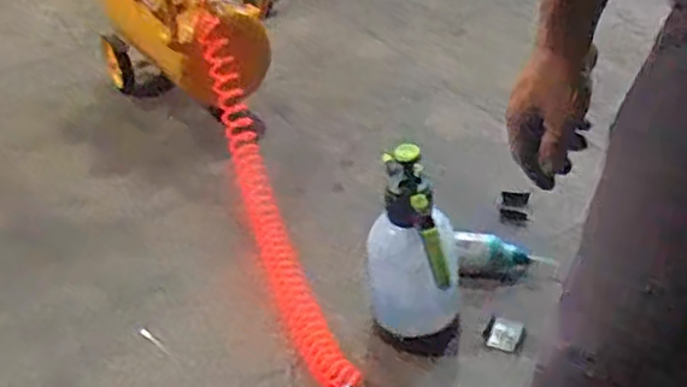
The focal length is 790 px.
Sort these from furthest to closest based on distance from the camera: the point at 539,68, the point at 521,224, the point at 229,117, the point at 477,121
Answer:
the point at 477,121, the point at 229,117, the point at 521,224, the point at 539,68

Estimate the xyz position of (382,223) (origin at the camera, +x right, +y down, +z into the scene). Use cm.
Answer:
(5.9, 4.5, 117.6)

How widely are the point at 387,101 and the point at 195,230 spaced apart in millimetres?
696

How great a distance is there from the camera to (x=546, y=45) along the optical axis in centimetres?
60.5

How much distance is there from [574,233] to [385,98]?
2.817ft

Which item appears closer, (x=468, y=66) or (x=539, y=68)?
(x=539, y=68)

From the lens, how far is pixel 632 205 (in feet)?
1.722

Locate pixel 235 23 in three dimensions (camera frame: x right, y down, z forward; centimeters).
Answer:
(-23.3, -36.9, 172.9)

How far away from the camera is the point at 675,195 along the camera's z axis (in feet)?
1.675

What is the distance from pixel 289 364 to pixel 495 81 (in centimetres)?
128.0

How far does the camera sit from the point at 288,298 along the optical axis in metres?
1.303

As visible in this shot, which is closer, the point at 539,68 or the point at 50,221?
the point at 539,68

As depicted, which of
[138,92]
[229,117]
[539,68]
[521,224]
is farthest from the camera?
[138,92]

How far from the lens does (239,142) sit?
1.552m

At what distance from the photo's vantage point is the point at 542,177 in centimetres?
67.4

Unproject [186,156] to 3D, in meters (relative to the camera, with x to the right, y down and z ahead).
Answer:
(-0.356, -0.085, 1.815)

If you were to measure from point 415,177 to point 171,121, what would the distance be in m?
0.917

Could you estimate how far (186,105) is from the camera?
191.0 cm

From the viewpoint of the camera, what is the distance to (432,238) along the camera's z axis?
3.585 ft

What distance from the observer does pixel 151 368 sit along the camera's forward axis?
1240mm

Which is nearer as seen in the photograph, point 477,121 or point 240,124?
point 240,124

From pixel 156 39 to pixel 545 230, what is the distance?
109.4cm

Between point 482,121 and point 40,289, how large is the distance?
1182mm
